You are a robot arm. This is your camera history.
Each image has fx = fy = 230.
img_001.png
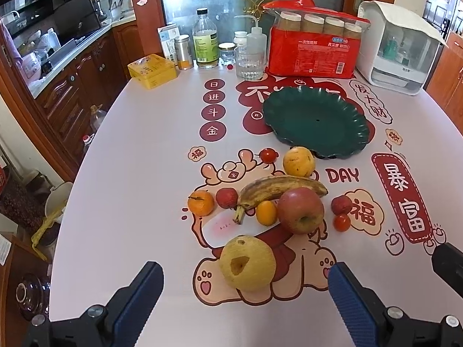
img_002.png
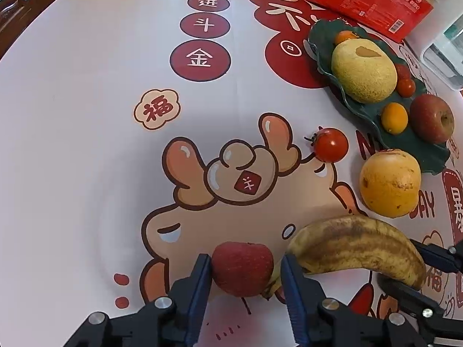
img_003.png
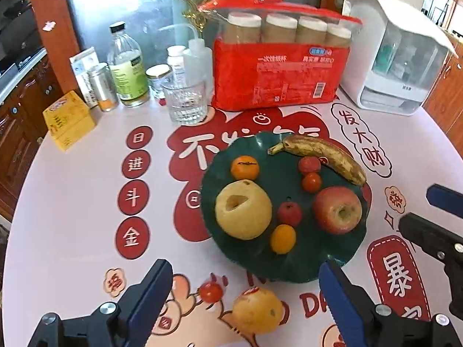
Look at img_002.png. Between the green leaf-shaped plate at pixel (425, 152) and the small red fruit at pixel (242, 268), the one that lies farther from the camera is the green leaf-shaped plate.
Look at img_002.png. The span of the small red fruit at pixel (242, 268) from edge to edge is three centimetres.
